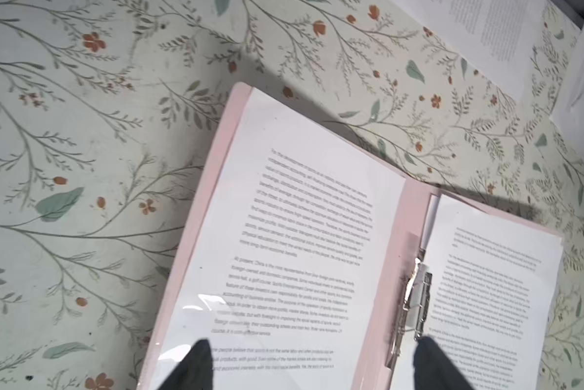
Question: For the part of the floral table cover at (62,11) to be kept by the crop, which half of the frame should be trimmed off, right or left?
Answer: Right

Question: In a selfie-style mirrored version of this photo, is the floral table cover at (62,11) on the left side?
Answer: No

